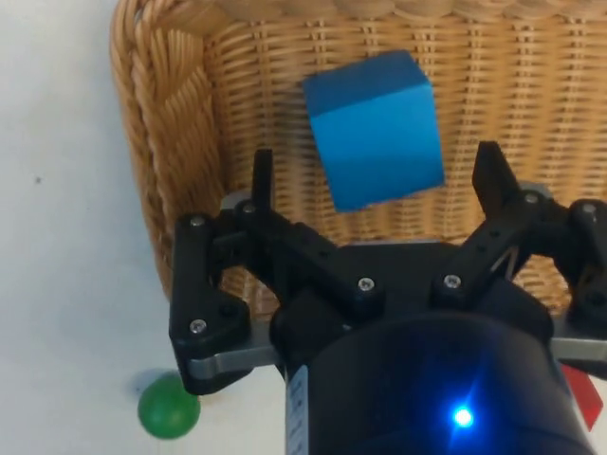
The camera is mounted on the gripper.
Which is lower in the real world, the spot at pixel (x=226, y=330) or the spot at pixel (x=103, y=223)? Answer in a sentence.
The spot at pixel (x=103, y=223) is lower.
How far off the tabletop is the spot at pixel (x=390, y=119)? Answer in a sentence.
Its height is 6.6 cm.
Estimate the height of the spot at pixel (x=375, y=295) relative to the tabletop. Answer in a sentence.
Its height is 18.2 cm.
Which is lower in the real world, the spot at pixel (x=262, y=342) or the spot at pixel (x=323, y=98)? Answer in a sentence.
The spot at pixel (x=323, y=98) is lower.
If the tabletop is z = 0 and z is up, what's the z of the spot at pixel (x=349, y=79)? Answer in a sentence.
It's 3.7 cm up.
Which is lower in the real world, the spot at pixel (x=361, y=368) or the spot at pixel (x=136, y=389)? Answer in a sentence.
It's the spot at pixel (x=136, y=389).
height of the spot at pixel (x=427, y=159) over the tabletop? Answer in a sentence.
Its height is 6.7 cm.
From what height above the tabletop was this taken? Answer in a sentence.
The camera is at 27.7 cm.
